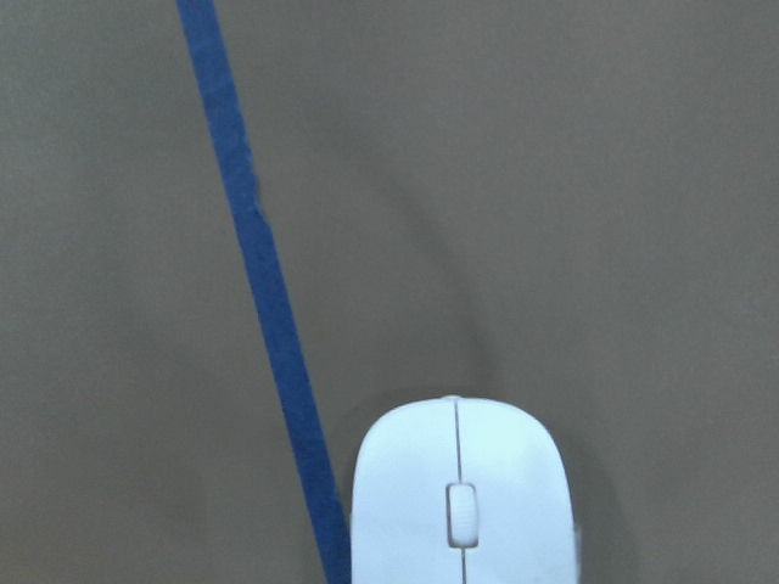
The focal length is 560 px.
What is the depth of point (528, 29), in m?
0.156
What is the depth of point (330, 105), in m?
0.160
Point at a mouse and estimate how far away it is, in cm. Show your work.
Pixel: (460, 498)
Opposite edges: (353, 489), (567, 489)
Size in pixels = 567 - 353 = 214 px
True size ≈ 5.6 cm
Distance from the camera = focal length * true size / size in pixels = 560 * 5.6 / 214 = 14.7 cm
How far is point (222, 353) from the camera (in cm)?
16.9
